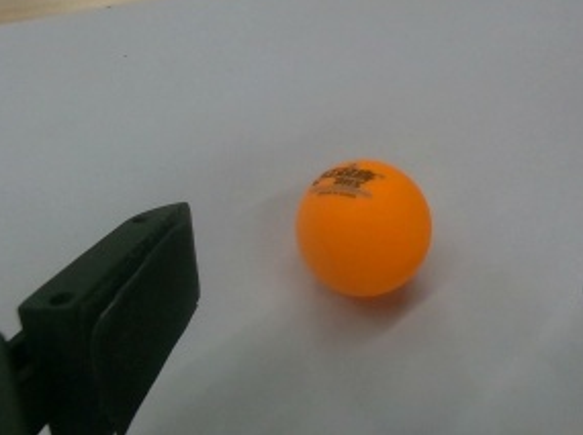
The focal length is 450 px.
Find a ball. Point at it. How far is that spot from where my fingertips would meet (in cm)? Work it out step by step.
Where the fingertips would meet: pixel (385, 223), depth ≈ 11.4 cm
Ball: pixel (365, 227), depth ≈ 11.6 cm
Ahead = object depth - fingertip depth = 11.6 - 11.4 = 0.2 cm
Right of the fingertips ≈ -0.5 cm
Down from the fingertips ≈ 0.1 cm
Straight-line distance = sqrt(ahead^2 + right^2 + down^2) = sqrt(0.2^2 + (-0.5)^2 + 0.1^2) = 0.5 cm
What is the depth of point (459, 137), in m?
0.197
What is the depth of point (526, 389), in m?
0.128
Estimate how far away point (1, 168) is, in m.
0.154
